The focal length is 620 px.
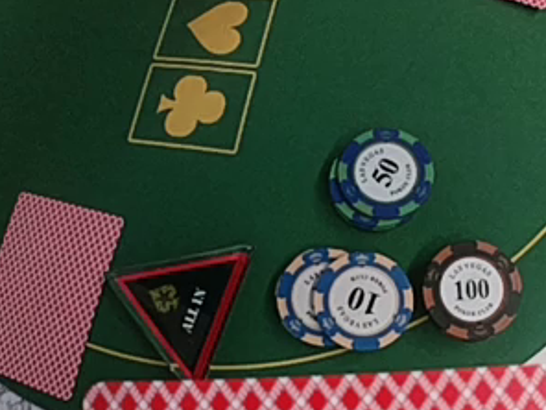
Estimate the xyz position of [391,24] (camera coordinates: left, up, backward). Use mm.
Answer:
(-56, 89, -292)

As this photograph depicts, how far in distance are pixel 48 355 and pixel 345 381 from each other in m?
0.239

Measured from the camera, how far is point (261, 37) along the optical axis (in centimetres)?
30.2

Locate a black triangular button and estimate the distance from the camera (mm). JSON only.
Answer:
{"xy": [181, 305], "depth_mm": 265}

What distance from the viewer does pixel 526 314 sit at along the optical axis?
0.242 metres

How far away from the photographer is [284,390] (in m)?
0.069

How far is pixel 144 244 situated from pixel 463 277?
0.464 ft

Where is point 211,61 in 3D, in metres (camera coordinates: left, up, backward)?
(0.031, 0.071, -0.302)

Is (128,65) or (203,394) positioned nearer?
(203,394)

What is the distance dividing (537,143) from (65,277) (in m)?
0.226

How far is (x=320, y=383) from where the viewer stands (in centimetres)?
6.9

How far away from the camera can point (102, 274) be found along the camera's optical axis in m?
0.280

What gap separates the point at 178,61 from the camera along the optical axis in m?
0.306

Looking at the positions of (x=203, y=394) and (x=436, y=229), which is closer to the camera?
(x=203, y=394)

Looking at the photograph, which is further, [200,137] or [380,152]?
[200,137]

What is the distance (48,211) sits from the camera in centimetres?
29.4

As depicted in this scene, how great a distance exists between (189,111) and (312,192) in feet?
0.242

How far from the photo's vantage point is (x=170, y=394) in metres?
0.071
